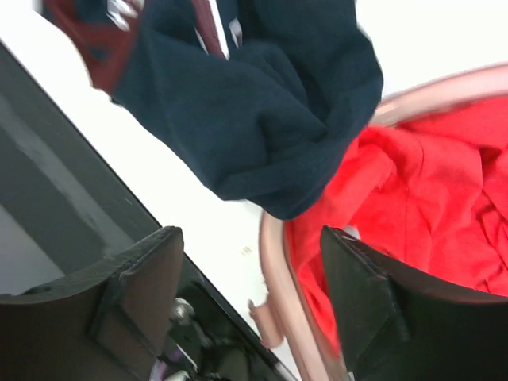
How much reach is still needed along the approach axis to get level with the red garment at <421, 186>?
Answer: 7.7 cm
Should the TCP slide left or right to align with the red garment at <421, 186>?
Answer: right
